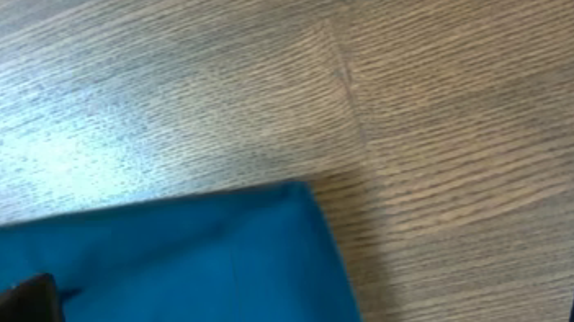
(1) Tell me whether the jaws would still fall short of the blue fabric near (211, 316) once pushed 0.06 m along their axis. Answer yes or no.
Solution: Yes.
(2) What up/down adjustment of the end effector, in its own frame, centers it on the blue fabric near (211, 316)? Tell me briefly.
Solution: Moving 0.116 m down aligns it.
(3) How much do the fingers need to go left or right to get in line with the blue fabric near (211, 316)? Tell me briefly.
Solution: My estimate is 0.054 m left.
